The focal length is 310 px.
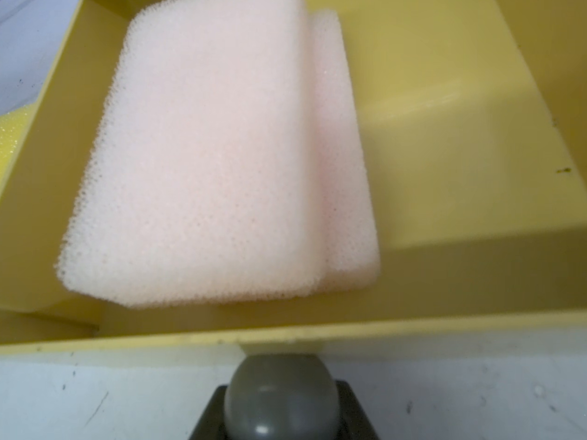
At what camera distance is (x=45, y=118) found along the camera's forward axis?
4.85 inches

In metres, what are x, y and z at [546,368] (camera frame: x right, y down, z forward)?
(0.071, 0.039, 0.091)

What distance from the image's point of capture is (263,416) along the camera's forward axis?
6.9cm

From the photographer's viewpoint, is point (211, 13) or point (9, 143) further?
point (9, 143)

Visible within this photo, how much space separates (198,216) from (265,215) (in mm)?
18

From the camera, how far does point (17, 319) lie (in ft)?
0.338

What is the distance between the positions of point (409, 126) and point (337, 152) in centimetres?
4.7

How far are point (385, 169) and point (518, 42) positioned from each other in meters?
0.073

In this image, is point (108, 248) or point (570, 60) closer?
point (108, 248)

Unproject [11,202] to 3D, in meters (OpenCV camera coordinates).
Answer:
(-0.101, -0.006, 0.107)

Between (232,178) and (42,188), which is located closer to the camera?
(232,178)

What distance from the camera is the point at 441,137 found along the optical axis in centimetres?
12.7

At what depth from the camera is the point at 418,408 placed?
0.095 m

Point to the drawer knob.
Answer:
(280,432)

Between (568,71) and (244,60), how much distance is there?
0.348 feet

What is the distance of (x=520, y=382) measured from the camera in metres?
0.092

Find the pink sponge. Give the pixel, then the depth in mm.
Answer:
(206, 143), 89 mm

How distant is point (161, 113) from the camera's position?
0.100 m

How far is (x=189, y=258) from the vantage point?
0.247 ft
